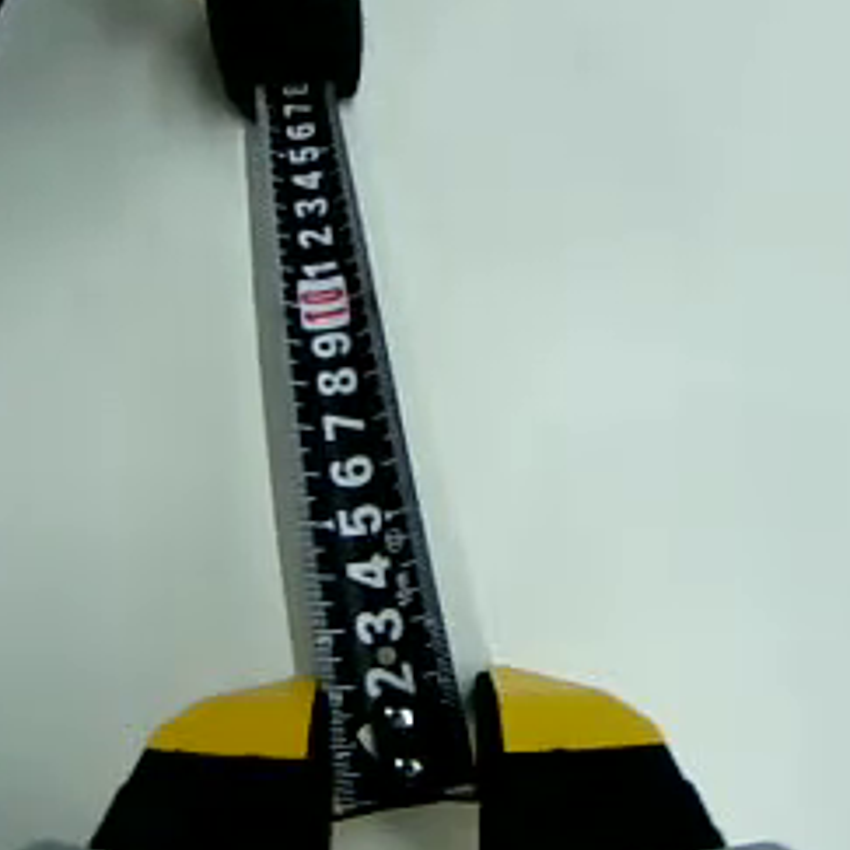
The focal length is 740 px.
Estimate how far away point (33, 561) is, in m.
0.140
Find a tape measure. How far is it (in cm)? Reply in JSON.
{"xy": [355, 557], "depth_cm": 13.2}
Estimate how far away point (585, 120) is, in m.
0.212
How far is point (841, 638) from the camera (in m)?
0.125
